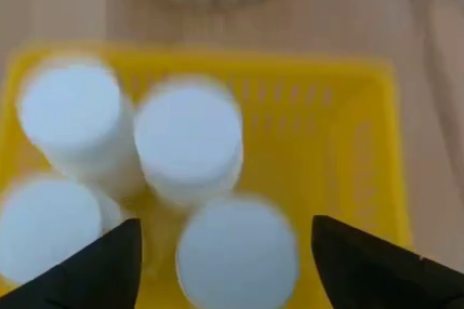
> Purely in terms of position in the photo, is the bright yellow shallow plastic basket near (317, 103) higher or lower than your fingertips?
Higher
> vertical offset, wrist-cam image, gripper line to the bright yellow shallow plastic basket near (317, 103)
Up 3.0 cm
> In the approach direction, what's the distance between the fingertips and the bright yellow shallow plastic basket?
6.0 cm
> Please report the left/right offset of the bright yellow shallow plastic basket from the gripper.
Right 4.6 cm
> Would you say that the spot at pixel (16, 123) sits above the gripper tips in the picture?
Yes
